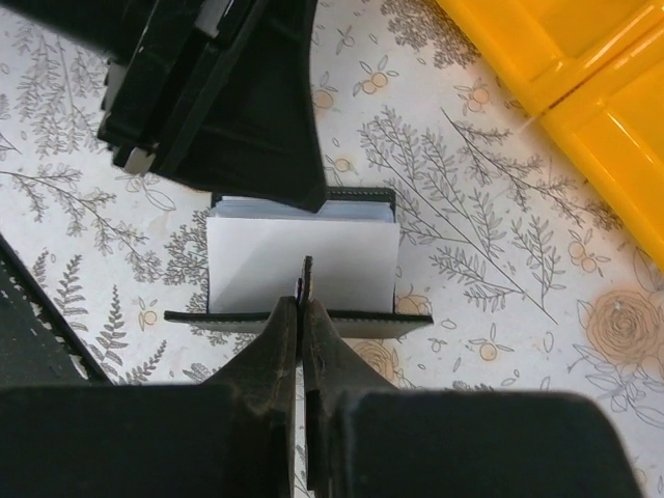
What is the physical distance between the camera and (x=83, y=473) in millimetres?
29

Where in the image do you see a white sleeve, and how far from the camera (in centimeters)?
(254,259), 22.4 centimeters

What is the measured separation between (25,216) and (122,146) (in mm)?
176

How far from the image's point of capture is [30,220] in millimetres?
253

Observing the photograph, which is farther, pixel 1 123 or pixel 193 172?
pixel 1 123

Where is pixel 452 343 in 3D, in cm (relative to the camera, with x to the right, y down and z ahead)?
(6.6, 5.2, 25.1)

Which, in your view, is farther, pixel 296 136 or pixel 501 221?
pixel 501 221

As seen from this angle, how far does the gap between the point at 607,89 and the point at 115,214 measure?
0.875 feet

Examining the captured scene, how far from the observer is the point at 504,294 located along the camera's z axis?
257 millimetres

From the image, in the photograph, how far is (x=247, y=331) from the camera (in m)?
0.24

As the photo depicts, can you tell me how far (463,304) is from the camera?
255 millimetres

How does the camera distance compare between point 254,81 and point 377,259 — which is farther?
point 377,259

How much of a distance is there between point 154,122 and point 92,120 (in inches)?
6.34

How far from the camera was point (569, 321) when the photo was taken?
256mm

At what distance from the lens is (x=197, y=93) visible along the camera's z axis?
0.13 m

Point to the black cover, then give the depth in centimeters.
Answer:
(202, 317), 22.5 centimeters

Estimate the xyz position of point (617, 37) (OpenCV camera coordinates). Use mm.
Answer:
(131, -97, 214)

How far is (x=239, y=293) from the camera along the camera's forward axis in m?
0.23

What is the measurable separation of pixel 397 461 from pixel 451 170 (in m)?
0.25
